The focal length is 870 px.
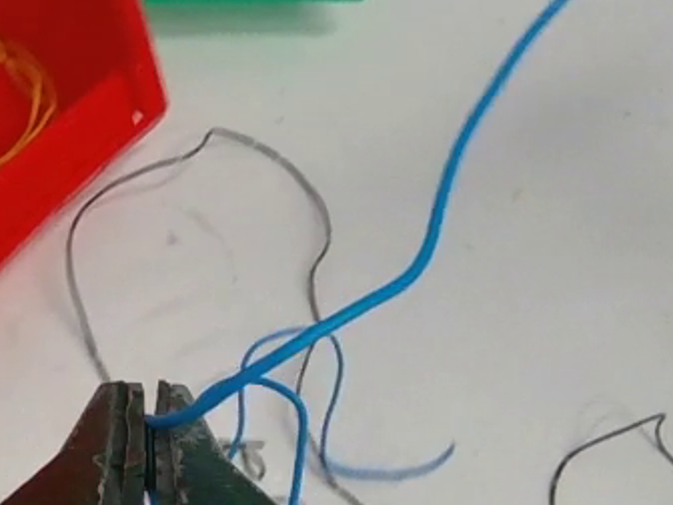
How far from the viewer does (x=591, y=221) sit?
1.515 ft

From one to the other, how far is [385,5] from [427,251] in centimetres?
14.5

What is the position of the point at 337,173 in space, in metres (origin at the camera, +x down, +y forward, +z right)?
(-0.035, 0.402, -0.002)

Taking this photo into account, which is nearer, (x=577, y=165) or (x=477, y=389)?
(x=477, y=389)

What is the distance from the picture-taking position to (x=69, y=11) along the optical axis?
313mm

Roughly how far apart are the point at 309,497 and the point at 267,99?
0.595ft

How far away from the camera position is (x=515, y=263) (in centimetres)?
42.6

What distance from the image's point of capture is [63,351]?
0.994ft

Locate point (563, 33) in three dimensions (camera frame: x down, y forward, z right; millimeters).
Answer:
(-122, 526, 123)

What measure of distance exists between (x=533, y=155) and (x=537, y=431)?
0.148 meters

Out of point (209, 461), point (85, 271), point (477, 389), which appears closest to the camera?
point (209, 461)

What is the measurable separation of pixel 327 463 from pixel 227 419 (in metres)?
0.042

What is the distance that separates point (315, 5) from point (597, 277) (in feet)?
0.625

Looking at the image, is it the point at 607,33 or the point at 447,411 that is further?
the point at 607,33

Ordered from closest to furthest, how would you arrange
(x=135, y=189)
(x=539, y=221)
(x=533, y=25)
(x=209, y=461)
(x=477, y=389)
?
(x=209, y=461), (x=135, y=189), (x=477, y=389), (x=539, y=221), (x=533, y=25)

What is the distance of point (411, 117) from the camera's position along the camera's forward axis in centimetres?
44.1

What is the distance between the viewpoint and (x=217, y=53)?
403 mm

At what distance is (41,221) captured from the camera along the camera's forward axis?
0.291 m

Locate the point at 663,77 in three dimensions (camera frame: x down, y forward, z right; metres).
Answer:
(-0.099, 0.546, 0.182)

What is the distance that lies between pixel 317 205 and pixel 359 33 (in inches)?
4.38

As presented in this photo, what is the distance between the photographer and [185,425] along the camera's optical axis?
4.62 inches

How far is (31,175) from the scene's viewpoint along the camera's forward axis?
28.3 cm

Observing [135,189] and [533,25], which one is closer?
[135,189]
